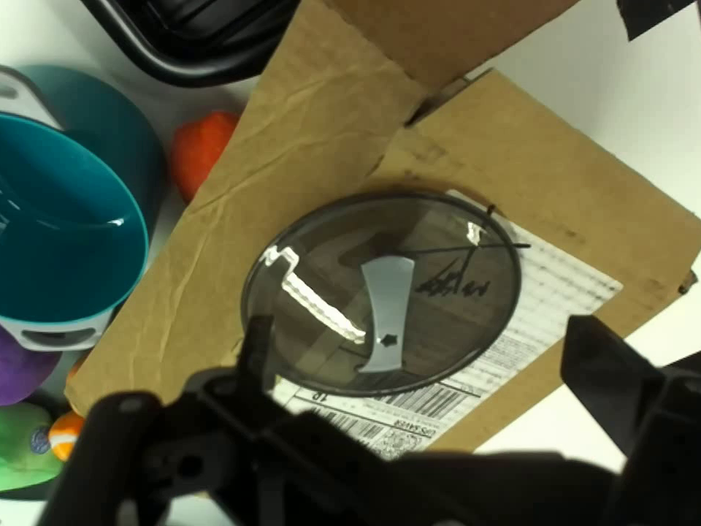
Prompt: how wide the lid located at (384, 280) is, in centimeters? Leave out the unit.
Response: 11.5

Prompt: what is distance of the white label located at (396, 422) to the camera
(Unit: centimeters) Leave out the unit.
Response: 27.4

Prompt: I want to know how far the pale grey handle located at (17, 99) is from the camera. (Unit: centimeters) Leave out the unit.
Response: 20.9

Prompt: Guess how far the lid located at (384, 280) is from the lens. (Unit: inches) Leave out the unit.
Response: 8.2

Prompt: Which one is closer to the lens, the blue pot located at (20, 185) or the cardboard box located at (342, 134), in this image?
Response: cardboard box

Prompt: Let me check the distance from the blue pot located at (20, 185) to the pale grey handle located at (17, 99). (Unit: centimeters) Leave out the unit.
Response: 11.5

